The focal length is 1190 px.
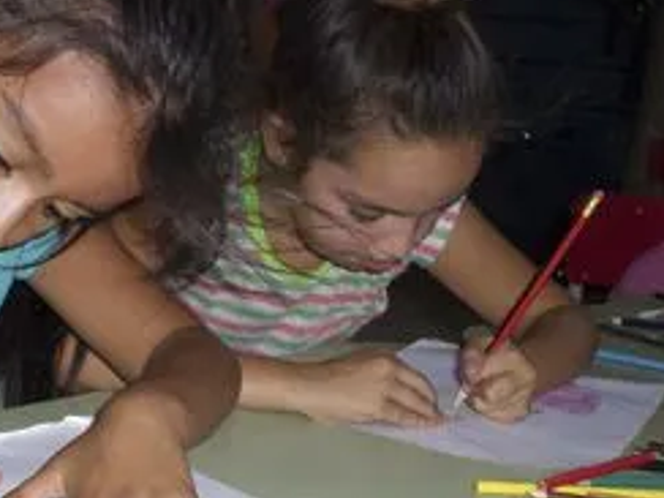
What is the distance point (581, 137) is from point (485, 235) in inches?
107

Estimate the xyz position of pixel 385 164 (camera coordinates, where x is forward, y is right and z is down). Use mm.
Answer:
(1042, 46, -73)

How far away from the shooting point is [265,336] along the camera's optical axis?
4.28ft

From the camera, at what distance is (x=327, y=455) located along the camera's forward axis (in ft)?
2.70

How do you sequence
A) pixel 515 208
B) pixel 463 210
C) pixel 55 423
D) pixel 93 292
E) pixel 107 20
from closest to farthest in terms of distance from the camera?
pixel 107 20 < pixel 55 423 < pixel 93 292 < pixel 463 210 < pixel 515 208

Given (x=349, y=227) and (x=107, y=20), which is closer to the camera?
(x=107, y=20)

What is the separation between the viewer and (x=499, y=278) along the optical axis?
1343 mm

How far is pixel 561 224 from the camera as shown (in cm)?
392

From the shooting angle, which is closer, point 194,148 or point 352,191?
point 194,148

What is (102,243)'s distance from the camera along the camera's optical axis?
0.98 meters

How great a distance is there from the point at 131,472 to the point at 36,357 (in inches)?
20.0

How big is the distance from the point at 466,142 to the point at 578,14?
298 cm

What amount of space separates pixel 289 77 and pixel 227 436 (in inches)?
15.4

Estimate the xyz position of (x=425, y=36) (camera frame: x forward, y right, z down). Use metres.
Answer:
(1.08, 0.08, -0.19)

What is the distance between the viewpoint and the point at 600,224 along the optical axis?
2.20m

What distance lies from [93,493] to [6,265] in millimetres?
337

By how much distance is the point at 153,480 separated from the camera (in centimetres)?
69

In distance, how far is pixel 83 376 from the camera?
110 centimetres

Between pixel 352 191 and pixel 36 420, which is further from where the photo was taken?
pixel 352 191

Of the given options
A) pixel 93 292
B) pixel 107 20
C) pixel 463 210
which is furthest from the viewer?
pixel 463 210

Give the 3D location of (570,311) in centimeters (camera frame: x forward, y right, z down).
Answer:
(125, 25, 6)

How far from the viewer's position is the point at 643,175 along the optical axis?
4.06 m

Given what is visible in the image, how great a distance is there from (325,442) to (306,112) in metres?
0.35
